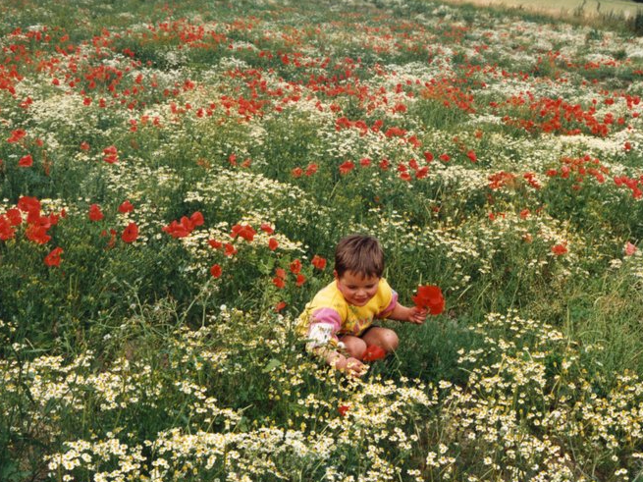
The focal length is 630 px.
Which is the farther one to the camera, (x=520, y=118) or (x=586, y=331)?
(x=520, y=118)

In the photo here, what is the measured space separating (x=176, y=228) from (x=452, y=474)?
2.07m

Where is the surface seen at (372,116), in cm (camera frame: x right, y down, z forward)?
(76, -186, 940)

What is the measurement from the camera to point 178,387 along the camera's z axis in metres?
2.91

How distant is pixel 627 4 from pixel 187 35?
3973 cm

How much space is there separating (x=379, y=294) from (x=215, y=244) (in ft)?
3.59

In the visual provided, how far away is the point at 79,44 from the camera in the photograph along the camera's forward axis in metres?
13.1

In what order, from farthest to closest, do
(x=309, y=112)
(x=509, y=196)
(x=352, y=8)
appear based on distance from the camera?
(x=352, y=8), (x=309, y=112), (x=509, y=196)

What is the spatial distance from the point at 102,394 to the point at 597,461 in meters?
2.39

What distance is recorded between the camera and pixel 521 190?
662 centimetres

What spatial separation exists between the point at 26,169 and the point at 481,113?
24.5 ft

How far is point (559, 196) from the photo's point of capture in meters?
6.38

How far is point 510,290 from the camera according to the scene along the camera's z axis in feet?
16.0

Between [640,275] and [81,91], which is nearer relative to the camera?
[640,275]

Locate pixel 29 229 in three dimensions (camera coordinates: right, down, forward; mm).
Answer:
(-1580, -64, 3443)

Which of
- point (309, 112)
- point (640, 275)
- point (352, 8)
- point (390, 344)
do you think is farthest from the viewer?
point (352, 8)

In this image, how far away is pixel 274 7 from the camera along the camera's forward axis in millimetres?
23372

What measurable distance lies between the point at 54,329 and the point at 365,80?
10.1 meters

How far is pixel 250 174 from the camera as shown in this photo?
5.54 m

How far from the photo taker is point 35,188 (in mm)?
5339

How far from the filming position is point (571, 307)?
457 centimetres

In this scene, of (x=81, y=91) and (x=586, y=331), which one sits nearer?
(x=586, y=331)

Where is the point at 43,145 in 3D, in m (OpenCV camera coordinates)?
(-2.67, -0.91, 6.10)
